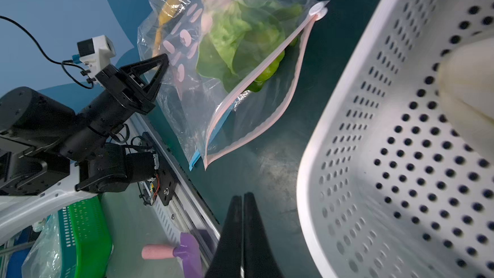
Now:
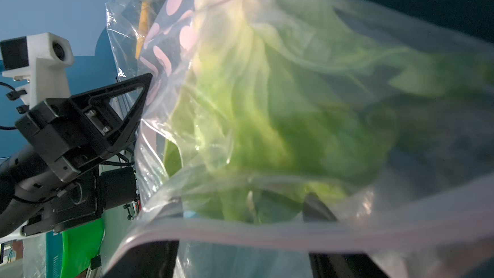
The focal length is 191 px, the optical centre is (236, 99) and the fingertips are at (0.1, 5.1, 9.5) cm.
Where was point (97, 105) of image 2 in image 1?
[135, 73]
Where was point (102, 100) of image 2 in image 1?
[137, 70]
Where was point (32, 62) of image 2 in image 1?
[96, 51]
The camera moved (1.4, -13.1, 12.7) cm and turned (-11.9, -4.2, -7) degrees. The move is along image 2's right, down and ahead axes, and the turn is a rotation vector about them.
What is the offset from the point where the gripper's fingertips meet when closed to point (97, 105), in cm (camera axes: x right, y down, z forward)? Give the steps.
In image 1: (135, 73)
Lens distortion: small
Without the rotation = (135, 73) rotated by (11.9, 4.2, 7) degrees = (153, 21)
Shift in y = 21 - 105 = -84 px
Pixels from centre = 21 - 99 = -78 px
Depth = (focal length * move down - pixels from centre * move ahead) / shift = (191 * (-13.1) - (-78) * 12.7) / (-84) = (-2502.1 - (-990.6)) / (-84) = -1511.5 / (-84) = 18.0 cm
Right of the camera = (x - centre x) * depth / focal length = (97 - 236) * 18.0 / 191 = -13.1 cm
Down from the camera = (y - centre y) * depth / focal length = (105 - 99) * 18.0 / 191 = 0.6 cm
From the fingertips = (right, down, depth) - fingertips = (-13.1, 0.6, 18.0) - (0.1, 5.1, 9.5) = (-13.2, -4.5, 8.5) cm
Is that point where the fingertips would close? no
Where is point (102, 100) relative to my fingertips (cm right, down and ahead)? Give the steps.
In image 1: (137, 70)
Lens distortion: small
Without the rotation = (137, 70) rotated by (11.9, 4.2, 7) degrees = (156, 18)
Shift in y = 18 - 100 = -82 px
Pixels from centre = 18 - 99 = -81 px
Depth = (focal length * move down - pixels from centre * move ahead) / shift = (191 * (-13.1) - (-81) * 12.7) / (-82) = (-2502.1 - (-1028.7)) / (-82) = -1473.4 / (-82) = 18.0 cm
Right of the camera = (x - centre x) * depth / focal length = (102 - 236) * 18.0 / 191 = -12.6 cm
Down from the camera = (y - centre y) * depth / focal length = (100 - 99) * 18.0 / 191 = 0.1 cm
From the fingertips = (right, down, depth) - fingertips = (-12.6, 0.1, 18.0) - (0.1, 5.1, 9.5) = (-12.7, -5.0, 8.5) cm
Is that point where the fingertips would close? no
